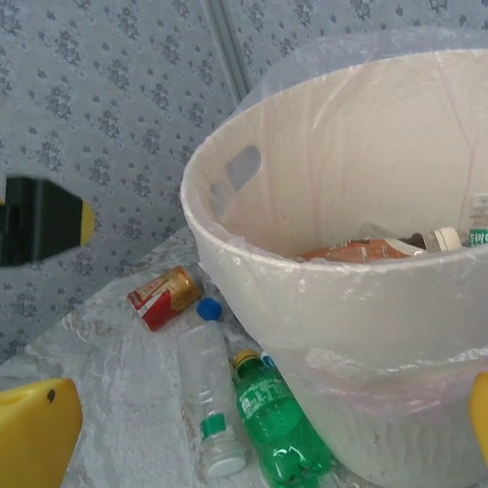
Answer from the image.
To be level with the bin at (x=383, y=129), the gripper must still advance 315 mm.
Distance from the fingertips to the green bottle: 296 mm.
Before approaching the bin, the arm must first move 107 mm to the right and 11 mm up.
